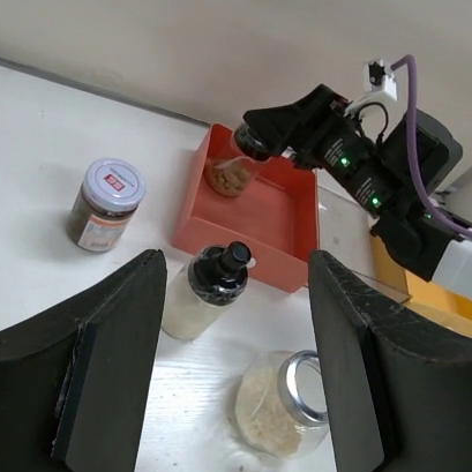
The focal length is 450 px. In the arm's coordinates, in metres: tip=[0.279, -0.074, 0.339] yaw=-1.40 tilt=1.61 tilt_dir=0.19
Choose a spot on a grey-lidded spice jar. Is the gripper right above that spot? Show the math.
Grey-lidded spice jar: pixel (113, 187)
Where the gripper would land: (48, 467)
Offset right in the picture ≈ -0.020 m, after correcting for the viewing angle (in raw pixels, the point is right of the landing spot)
Offset up in the picture ≈ 0.228 m
Picture right, in the arm's axes = (cos(yaw), sin(yaw)) = (cos(-1.40), sin(-1.40)) = (0.170, -0.985)
Picture up, in the arm's axes = (-sin(yaw), cos(yaw)) = (0.985, 0.170)
Move = offset right · picture right + offset up · picture up = -0.020 · (0.170, -0.985) + 0.228 · (0.985, 0.170) = (0.221, 0.058) m
Goal = tip + move = (0.279, -0.074) + (0.221, 0.058) = (0.500, -0.016) m
Length of the move = √(0.221² + 0.058²) = 0.228 m
Lined up (within 0.02 m)? 0.228 ≥ 0.02, so no
